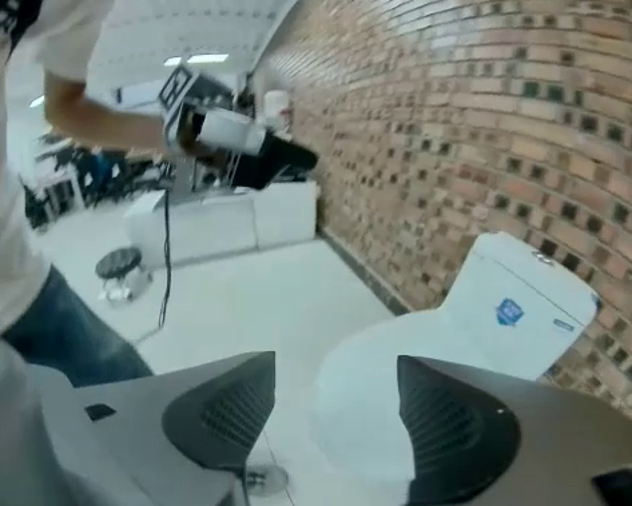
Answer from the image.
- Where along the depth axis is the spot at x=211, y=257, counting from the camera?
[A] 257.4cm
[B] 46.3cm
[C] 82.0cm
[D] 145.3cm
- [D] 145.3cm
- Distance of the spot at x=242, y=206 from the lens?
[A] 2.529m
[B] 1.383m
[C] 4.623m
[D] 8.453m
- [B] 1.383m
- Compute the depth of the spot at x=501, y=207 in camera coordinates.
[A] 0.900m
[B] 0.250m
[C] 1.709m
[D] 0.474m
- [D] 0.474m
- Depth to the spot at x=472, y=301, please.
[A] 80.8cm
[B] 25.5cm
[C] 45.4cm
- [C] 45.4cm
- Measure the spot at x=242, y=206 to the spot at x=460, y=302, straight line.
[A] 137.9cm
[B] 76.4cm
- [A] 137.9cm
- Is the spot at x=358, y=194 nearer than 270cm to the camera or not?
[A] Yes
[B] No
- [A] Yes
